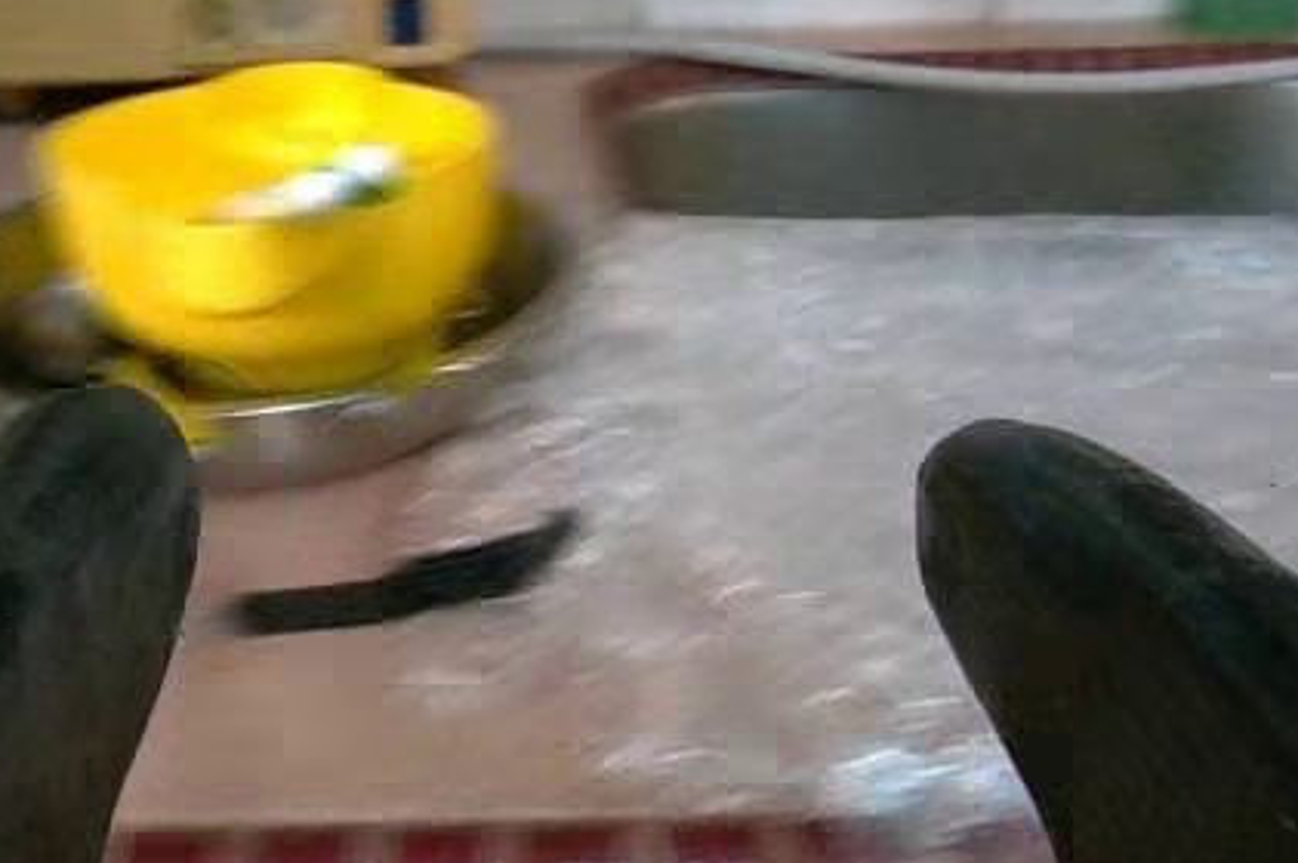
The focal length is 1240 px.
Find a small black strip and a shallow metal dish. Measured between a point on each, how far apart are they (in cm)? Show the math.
Small black strip: at (405, 577), depth: about 23.1 cm
Shallow metal dish: at (4, 315), depth: about 30.6 cm
Offset in the image plane: about 11.9 cm
Depth offset = 30.6 - 23.1 = 7.5 cm
Distance = sqrt(offset in the image plane^2 + depth offset^2) = sqrt(11.9^2 + 7.5^2) = 14.1 cm
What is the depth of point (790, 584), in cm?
20.1
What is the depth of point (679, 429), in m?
0.239
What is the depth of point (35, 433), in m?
0.094
